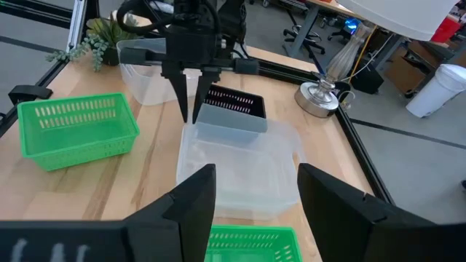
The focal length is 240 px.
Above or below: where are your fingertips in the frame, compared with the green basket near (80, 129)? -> below
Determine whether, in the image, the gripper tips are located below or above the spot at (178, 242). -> above
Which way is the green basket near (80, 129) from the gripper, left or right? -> left
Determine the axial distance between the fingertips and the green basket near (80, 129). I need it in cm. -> 29.8 cm
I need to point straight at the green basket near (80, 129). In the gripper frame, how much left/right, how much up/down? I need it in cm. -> left 28.6 cm, then down 8.6 cm
